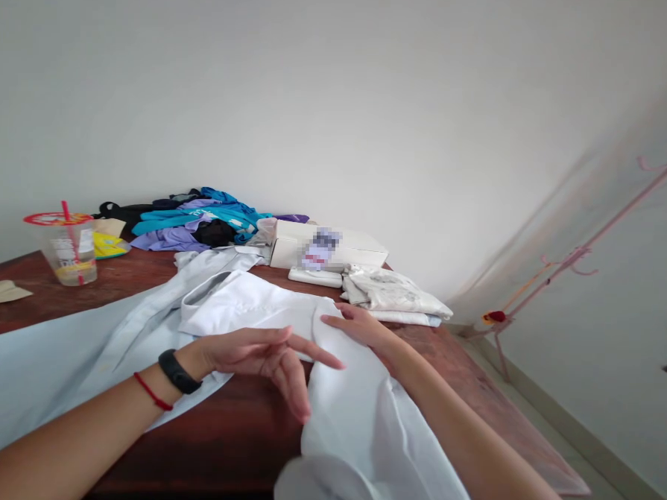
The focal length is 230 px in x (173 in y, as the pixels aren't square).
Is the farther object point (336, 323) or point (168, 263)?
point (168, 263)

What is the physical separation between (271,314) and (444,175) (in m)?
1.110

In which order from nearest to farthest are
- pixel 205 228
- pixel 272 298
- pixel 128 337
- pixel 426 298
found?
1. pixel 128 337
2. pixel 272 298
3. pixel 426 298
4. pixel 205 228

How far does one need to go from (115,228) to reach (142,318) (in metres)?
0.405

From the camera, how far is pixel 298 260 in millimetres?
639

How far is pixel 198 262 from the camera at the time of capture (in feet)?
1.787

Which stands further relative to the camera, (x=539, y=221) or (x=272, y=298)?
(x=539, y=221)

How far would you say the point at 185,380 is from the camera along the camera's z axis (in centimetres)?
23.4

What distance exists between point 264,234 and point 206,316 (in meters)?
0.454

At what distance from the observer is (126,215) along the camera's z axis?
65.5 cm

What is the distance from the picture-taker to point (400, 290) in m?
0.554

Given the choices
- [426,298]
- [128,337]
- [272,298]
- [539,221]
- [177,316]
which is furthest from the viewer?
[539,221]

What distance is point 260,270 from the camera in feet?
2.088

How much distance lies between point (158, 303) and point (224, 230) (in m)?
0.398

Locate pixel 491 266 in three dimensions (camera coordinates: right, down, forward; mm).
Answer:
(903, 124, 1466)

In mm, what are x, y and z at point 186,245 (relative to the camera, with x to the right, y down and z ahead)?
(-442, -19, 641)

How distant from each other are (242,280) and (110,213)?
599 mm

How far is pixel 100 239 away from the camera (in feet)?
1.682

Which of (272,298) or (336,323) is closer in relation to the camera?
(336,323)

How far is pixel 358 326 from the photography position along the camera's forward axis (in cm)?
39.8

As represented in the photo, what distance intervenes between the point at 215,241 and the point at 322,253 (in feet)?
1.123

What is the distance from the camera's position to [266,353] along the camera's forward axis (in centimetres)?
27.0

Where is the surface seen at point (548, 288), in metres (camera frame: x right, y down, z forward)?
(1.065, 0.252, 1.307)
